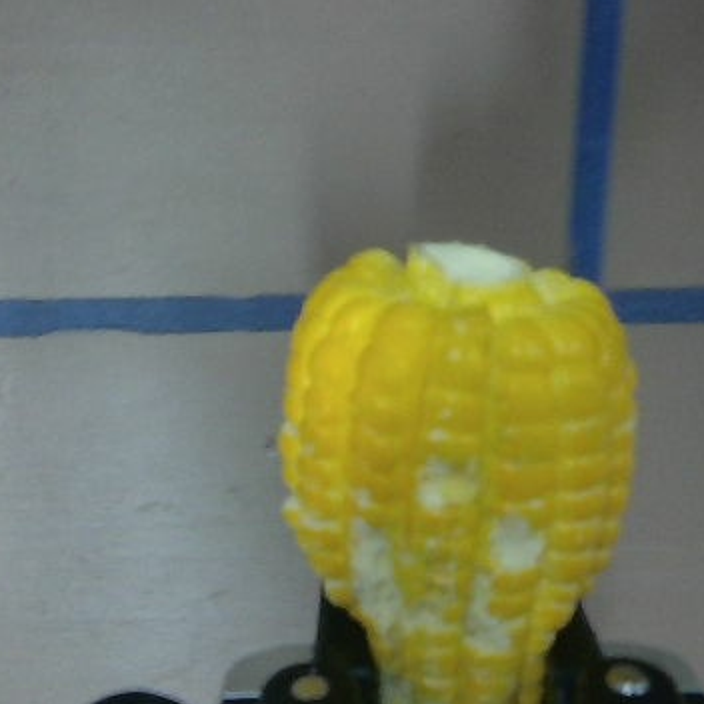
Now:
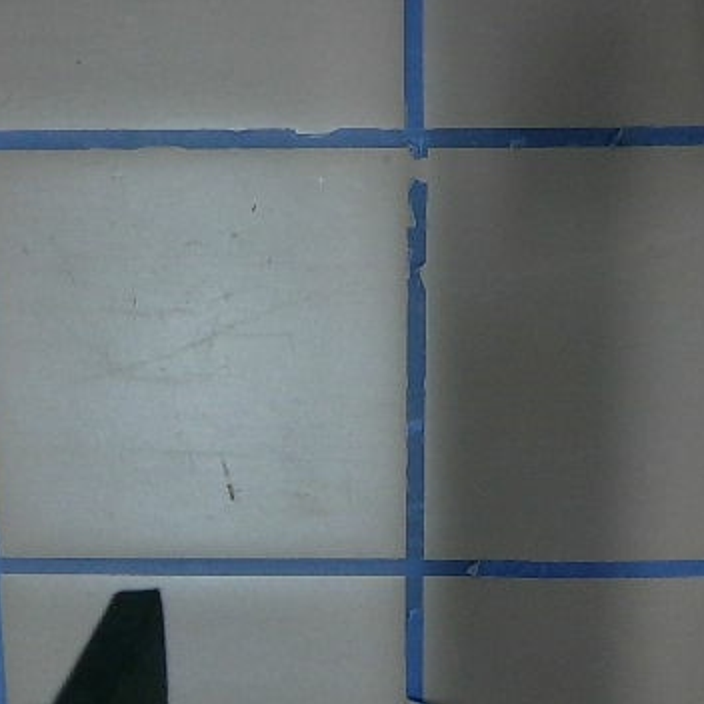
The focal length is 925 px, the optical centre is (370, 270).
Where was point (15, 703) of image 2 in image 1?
out of view
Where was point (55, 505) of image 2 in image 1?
out of view
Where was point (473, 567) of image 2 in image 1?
out of view
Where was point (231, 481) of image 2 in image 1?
out of view
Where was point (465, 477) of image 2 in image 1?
out of view
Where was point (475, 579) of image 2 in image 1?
out of view
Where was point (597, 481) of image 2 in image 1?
out of view
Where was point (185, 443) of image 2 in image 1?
out of view
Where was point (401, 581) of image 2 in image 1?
out of view
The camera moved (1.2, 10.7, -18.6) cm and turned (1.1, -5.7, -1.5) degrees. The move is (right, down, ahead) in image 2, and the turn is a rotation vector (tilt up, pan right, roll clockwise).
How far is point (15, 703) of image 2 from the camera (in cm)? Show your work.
In image 1: out of view, so can't triangulate
Estimated depth ~ 54.0 cm
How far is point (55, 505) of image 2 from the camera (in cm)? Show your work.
In image 1: out of view, so can't triangulate
Estimated depth ~ 51.9 cm
